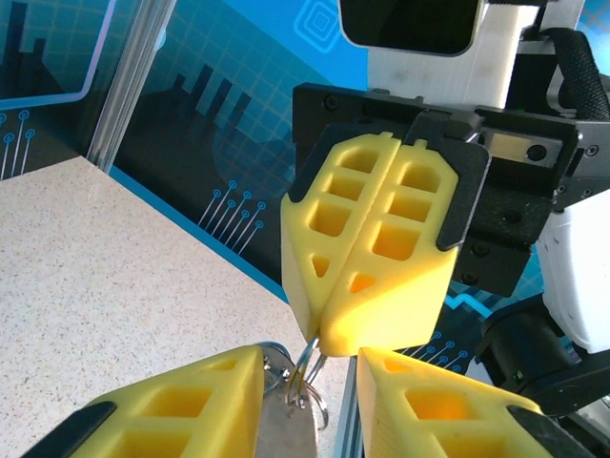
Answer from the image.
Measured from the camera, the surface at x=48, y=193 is 64.4 cm away.
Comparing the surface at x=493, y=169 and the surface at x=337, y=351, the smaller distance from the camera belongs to the surface at x=337, y=351.
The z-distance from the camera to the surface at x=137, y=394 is 6.6 cm.
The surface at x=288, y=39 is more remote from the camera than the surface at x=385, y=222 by 52.0 cm.
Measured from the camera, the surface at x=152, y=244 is 69.6 cm away.
